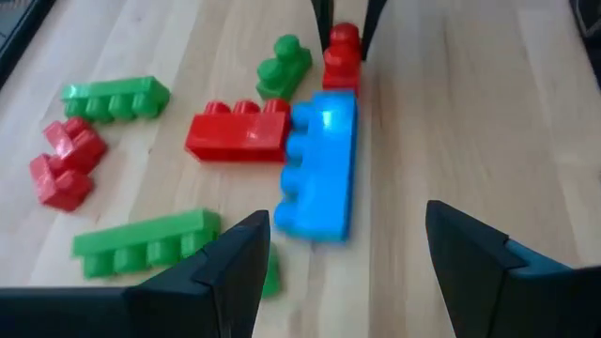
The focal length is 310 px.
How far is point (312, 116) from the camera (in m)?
0.268
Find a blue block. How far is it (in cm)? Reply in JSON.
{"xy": [312, 216], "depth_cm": 23.0}
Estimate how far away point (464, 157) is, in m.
0.255
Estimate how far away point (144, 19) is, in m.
0.438
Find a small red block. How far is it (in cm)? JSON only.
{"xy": [240, 135], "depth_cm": 27.6}
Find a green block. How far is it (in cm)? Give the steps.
Location: (141, 245)
Edge pixels: (83, 258), (219, 230)
Size in pixels = √((219 − 83)² + (258 − 230)²) = 139 px
Actual size ≈ 12.2 cm
Distance = focal length × actual size / size in pixels = 310 × 12.2 / 139 = 27.2 cm
